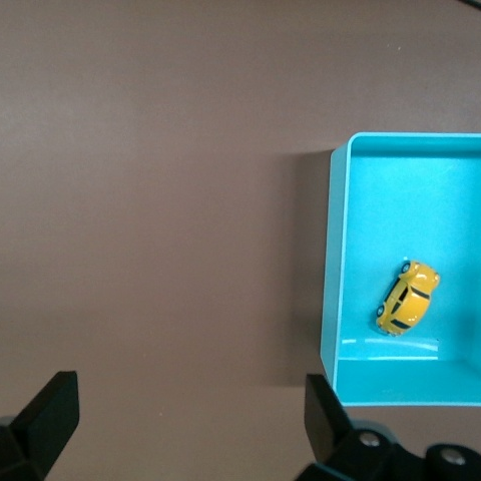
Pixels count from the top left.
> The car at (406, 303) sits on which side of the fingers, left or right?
That's right.
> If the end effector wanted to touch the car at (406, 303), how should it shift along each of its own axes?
You'd move 26.2 cm to the right, 6.2 cm down and 34.5 cm forward.
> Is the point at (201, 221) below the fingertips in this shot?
No.
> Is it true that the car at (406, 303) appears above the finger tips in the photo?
Yes.
